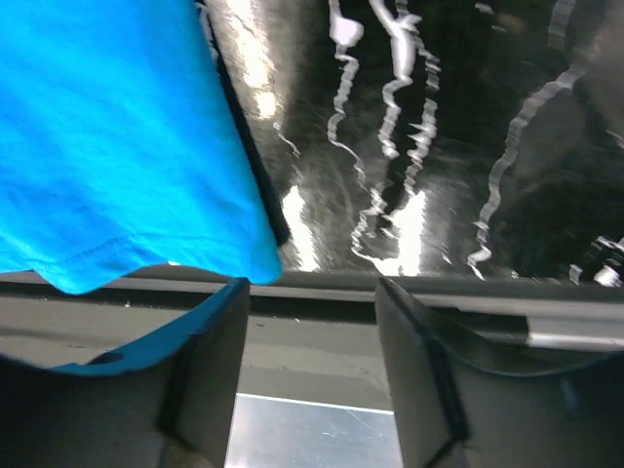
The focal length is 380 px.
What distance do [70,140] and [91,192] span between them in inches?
0.95

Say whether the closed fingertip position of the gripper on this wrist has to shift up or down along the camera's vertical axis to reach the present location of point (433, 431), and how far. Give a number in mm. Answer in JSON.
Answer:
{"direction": "down", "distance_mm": 22}

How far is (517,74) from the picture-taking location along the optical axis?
97 mm

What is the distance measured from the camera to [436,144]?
11.6 centimetres

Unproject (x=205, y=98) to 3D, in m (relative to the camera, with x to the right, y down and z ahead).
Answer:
(-0.032, -0.040, 0.110)

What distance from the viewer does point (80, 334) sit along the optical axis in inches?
10.89

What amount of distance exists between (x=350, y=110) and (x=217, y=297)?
7.1 centimetres

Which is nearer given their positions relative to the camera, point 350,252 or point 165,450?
point 165,450

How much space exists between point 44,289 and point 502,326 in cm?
27.3

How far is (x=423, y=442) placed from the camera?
8.8 cm

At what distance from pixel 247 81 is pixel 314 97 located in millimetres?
20

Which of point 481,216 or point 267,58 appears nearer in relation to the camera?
point 267,58

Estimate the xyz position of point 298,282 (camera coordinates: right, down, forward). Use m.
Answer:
(-0.008, 0.022, 0.189)

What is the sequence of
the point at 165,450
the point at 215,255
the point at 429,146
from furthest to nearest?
the point at 215,255
the point at 429,146
the point at 165,450

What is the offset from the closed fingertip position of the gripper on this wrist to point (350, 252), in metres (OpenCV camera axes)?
(0.016, -0.014, 0.012)

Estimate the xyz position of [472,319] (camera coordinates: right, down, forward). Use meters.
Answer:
(0.078, 0.040, 0.189)

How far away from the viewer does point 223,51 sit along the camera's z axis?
0.106 metres

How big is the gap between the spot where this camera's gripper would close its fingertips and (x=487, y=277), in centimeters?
7.4

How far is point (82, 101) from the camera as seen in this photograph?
11.7 cm

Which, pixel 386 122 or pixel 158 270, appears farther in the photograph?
pixel 158 270

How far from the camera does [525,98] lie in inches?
4.00

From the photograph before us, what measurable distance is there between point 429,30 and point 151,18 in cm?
6.9

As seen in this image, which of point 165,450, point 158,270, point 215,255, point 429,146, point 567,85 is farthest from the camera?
point 158,270

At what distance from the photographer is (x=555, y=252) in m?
0.141

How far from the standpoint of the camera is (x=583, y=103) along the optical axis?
0.100 meters

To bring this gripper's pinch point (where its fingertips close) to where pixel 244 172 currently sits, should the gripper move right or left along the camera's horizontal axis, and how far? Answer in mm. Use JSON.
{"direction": "left", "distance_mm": 22}

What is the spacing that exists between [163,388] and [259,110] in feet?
0.275
